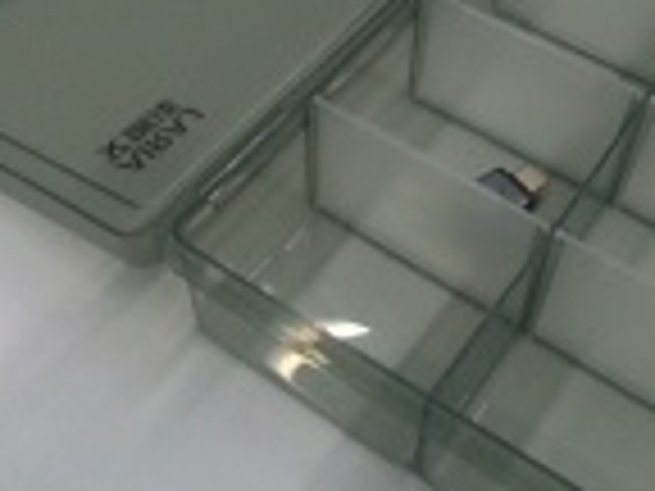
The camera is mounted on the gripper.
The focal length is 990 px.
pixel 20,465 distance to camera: 22 centimetres
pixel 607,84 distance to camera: 23 centimetres
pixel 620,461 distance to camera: 22 centimetres
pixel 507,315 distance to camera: 21 centimetres
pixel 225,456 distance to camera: 23 centimetres
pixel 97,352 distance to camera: 24 centimetres
